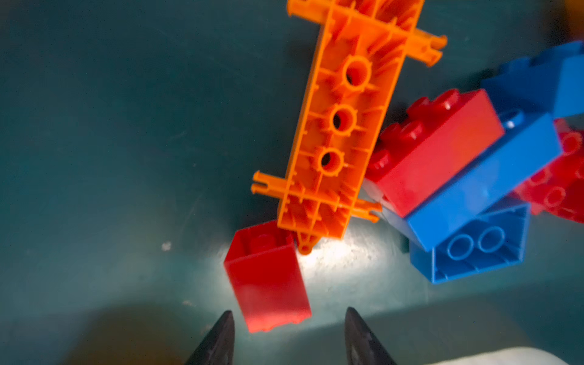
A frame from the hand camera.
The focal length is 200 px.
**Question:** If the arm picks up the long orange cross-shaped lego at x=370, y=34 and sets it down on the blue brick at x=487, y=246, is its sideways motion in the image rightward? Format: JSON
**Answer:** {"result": "yes"}

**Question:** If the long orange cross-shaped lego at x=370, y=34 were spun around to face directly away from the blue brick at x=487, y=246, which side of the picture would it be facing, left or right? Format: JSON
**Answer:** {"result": "left"}

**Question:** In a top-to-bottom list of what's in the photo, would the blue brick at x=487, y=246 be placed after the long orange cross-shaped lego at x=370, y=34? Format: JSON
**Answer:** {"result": "yes"}

